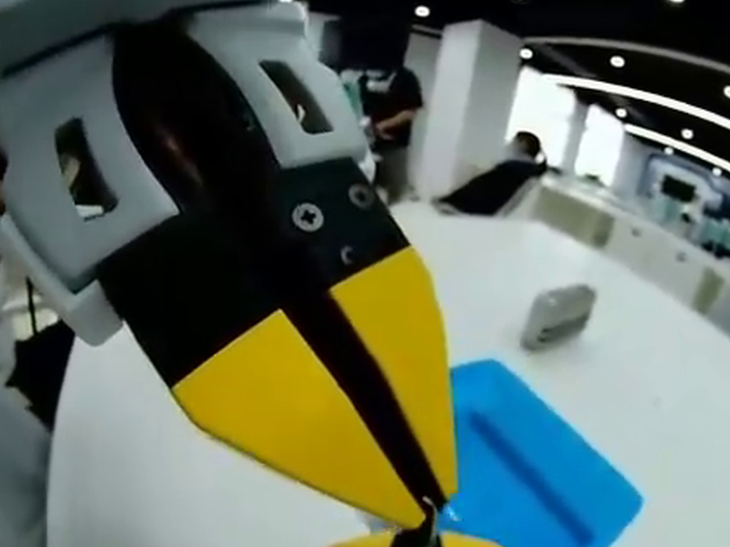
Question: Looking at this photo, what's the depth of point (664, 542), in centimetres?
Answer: About 15.5 centimetres from the camera.

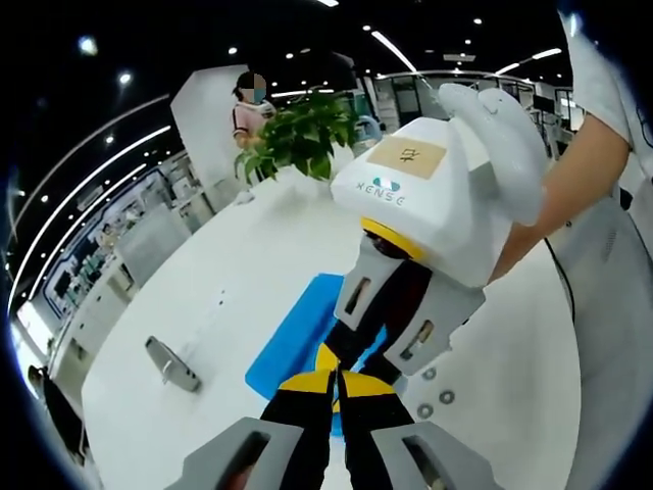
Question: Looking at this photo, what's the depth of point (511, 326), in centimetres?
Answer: About 19.3 centimetres from the camera.

